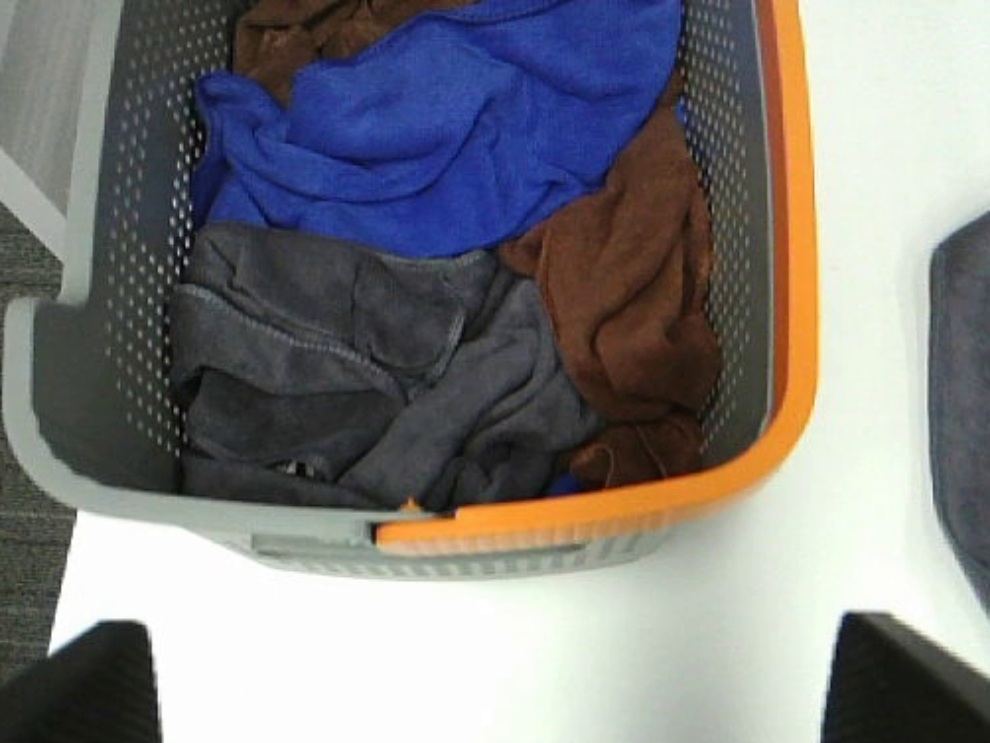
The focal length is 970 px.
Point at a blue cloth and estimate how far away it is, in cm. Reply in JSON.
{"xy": [436, 142], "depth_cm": 49.3}
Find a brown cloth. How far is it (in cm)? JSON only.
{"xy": [282, 34], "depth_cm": 50.5}
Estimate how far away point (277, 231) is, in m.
0.466
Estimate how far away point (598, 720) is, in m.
0.462
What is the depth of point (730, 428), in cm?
38.5
